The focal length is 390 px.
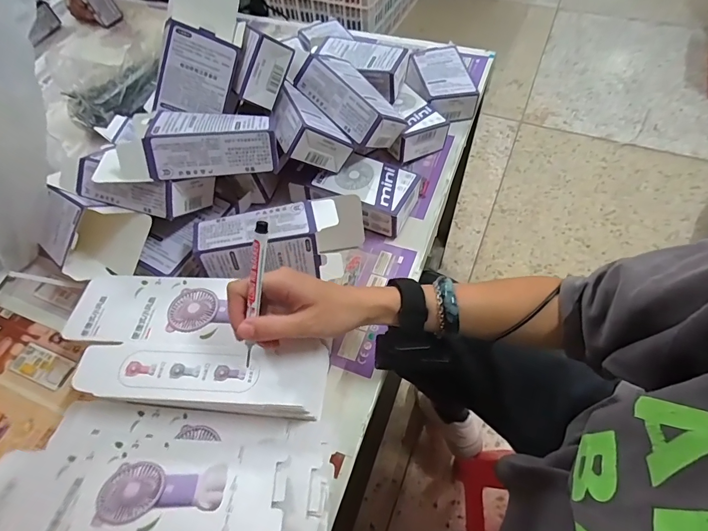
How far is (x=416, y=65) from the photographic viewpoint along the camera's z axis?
637 millimetres

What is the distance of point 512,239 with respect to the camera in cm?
133.8

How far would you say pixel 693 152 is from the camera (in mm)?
1486

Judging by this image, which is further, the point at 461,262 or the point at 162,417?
the point at 461,262

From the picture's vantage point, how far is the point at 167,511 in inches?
12.37

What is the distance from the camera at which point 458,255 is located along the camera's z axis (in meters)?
1.301

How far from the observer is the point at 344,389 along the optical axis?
0.417 metres

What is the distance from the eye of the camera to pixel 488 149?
62.00 inches

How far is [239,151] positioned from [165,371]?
237 mm

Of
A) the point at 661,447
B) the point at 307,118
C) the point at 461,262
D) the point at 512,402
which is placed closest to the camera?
the point at 661,447

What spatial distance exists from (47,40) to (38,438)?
2.937 feet

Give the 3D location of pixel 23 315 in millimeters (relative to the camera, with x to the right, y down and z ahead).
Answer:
(-413, 63, 487)

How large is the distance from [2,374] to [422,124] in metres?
0.612

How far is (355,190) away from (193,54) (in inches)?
9.73

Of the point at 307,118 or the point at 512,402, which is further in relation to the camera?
the point at 512,402

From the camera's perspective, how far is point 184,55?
1.491 feet

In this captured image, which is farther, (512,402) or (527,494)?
(512,402)

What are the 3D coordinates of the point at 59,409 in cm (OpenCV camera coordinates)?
(-32.2, 15.8, 42.8)

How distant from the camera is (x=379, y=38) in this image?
760 mm

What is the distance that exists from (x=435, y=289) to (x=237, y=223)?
232 millimetres

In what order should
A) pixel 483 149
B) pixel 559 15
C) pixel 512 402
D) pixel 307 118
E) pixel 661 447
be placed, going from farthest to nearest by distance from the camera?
pixel 559 15 > pixel 483 149 > pixel 512 402 > pixel 307 118 > pixel 661 447

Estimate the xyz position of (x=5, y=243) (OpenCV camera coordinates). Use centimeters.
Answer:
(-43.3, -2.7, 48.5)

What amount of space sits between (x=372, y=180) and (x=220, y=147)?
0.189 metres
